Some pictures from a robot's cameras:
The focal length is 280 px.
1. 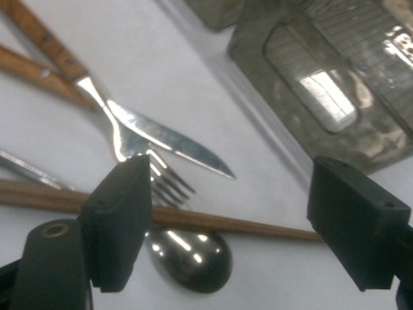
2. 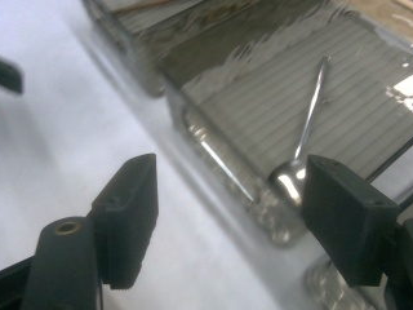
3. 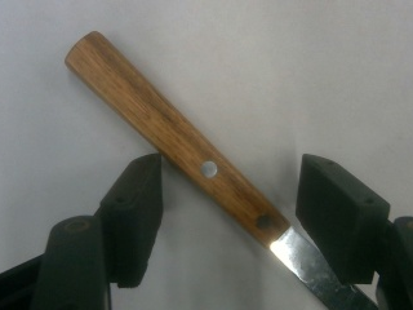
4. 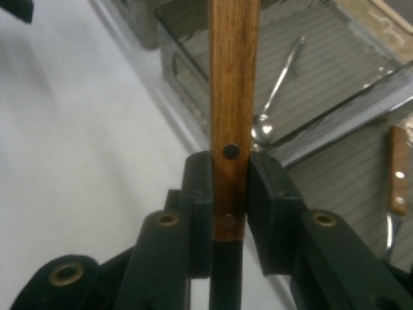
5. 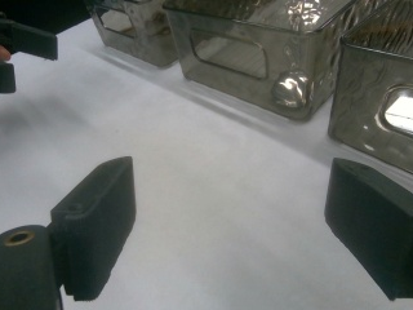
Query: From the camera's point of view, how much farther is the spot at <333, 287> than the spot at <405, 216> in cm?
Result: 8.0 cm
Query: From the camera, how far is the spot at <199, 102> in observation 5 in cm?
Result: 27.7 cm
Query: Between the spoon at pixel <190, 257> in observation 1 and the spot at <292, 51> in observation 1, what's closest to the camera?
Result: the spoon at pixel <190, 257> in observation 1
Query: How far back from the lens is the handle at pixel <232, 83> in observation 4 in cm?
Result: 8.1 cm
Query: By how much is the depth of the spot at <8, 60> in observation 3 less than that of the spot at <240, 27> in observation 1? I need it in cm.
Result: 11.8 cm
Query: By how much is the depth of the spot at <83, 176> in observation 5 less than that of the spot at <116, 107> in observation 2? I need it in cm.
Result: 4.3 cm
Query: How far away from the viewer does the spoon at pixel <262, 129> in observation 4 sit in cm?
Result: 27.9 cm
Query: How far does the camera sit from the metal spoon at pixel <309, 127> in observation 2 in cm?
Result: 25.6 cm
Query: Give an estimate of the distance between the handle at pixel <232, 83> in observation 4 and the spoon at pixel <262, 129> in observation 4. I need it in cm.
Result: 20.4 cm
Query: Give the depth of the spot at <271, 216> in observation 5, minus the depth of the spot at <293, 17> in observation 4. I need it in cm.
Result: -17.3 cm
